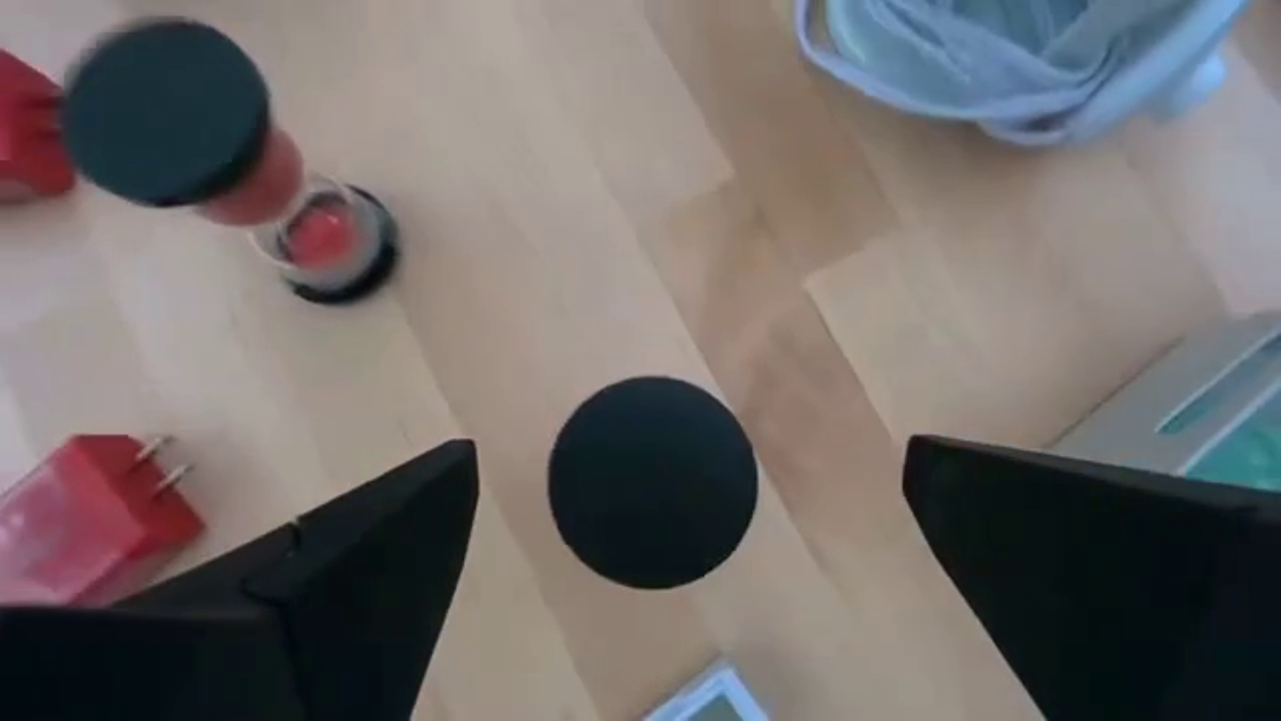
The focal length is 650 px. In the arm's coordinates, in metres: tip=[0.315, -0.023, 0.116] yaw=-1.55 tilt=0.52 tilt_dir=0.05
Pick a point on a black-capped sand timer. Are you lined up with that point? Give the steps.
Black-capped sand timer: at (655, 481)
Going straight down, the gripper lands at: (689, 468)
Offset right in the picture ≈ -0.007 m
Offset up in the picture ≈ -0.003 m
Picture right, in the arm's axes = (cos(yaw), sin(yaw)) = (cos(-1.55), sin(-1.55)) = (0.021, -1.000)
Picture up, in the arm's axes = (-sin(yaw), cos(yaw)) = (1.000, 0.021)
Move = offset right · picture right + offset up · picture up = -0.007 · (0.021, -1.000) + (-0.003) · (1.000, 0.021) = (-0.003, 0.007) m
Goal = tip + move = (0.315, -0.023) + (-0.003, 0.007) = (0.312, -0.016) m
Length of the move = √((-0.003)² + 0.007²) = 0.008 m
Lined up (within 0.02 m)? 0.008 < 0.02, so yes
